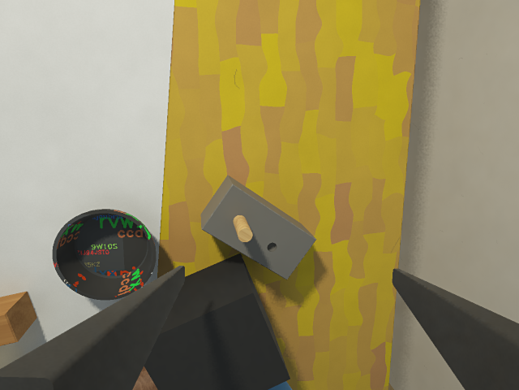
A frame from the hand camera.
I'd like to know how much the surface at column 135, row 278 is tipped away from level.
around 71 deg
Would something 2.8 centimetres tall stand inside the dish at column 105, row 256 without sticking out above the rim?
no
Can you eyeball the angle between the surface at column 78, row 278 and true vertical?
around 17 deg
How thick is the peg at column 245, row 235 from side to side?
around 0.8 centimetres
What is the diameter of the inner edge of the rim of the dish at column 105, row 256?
around 5.8 centimetres
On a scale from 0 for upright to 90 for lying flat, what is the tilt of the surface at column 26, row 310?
around 0 deg
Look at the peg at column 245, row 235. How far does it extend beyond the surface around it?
around 2.6 centimetres
